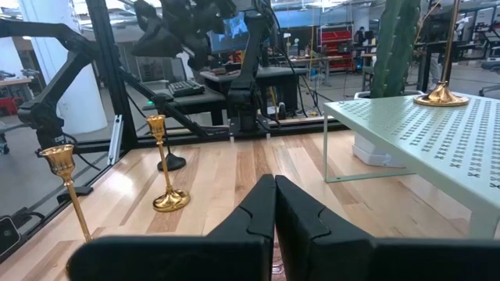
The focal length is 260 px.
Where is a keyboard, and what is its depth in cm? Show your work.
Position in the image: (184, 88)
Edge pixels: (170, 90), (202, 85)
Apparent size = sqrt((202 - 170)^2 + (90 - 85)^2) = 32 px
Real size ≈ 15.8 cm
Depth = focal length * real size / apparent size = 260 * 15.8 / 32 = 128.4 cm
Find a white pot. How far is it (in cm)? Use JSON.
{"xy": [370, 154], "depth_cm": 52.7}
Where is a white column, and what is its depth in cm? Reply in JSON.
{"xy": [80, 109], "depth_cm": 354.4}
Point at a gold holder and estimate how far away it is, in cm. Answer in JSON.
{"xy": [173, 200], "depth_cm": 45.1}
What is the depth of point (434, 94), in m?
0.37
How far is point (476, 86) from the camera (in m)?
3.85
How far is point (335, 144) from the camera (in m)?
0.65
